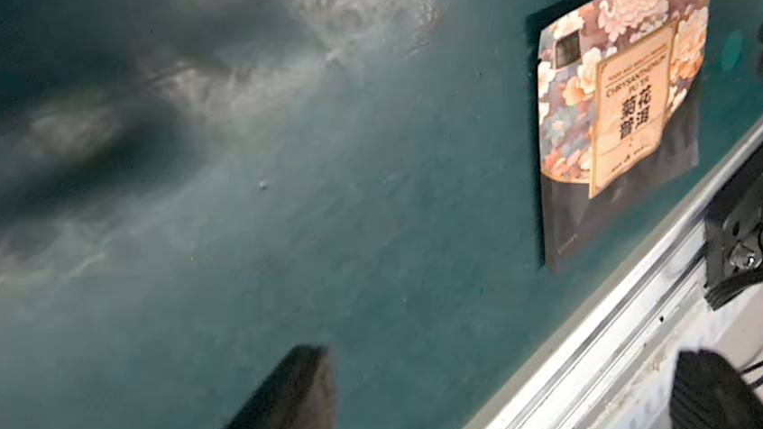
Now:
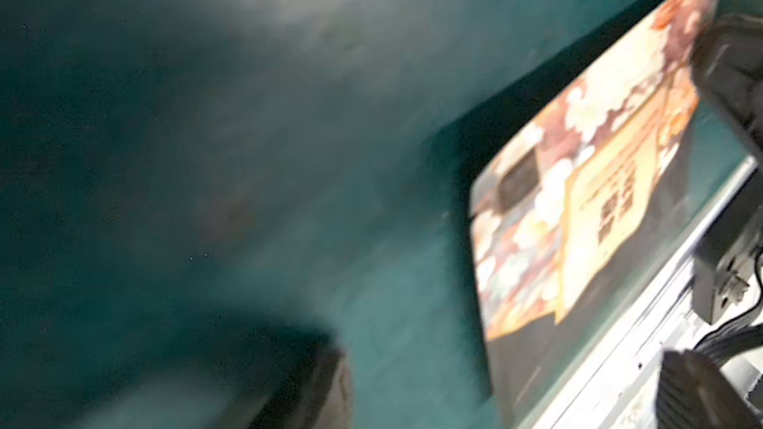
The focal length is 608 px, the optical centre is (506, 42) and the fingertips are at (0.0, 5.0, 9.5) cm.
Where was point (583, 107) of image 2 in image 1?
[609, 16]
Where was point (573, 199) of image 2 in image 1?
[602, 83]
